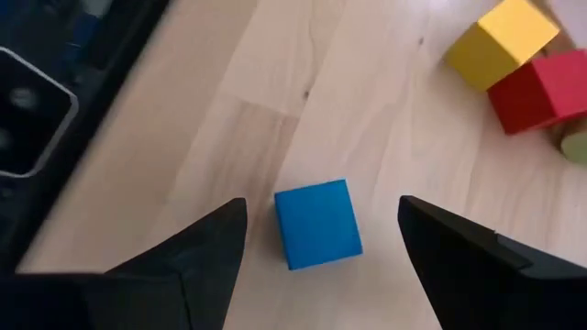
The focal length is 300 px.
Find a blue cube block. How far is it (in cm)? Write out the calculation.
Position in the image: (316, 225)
Edge pixels: (309, 185), (325, 262)
Size in the image = √((325 - 309)² + (262 - 185)²) = 79 px
Real size ≈ 2.9 cm
Depth = focal length × real size / size in the image = 300 × 2.9 / 79 = 11.0 cm
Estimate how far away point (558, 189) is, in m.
0.152
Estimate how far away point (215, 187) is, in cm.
14.2
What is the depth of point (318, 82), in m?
0.158
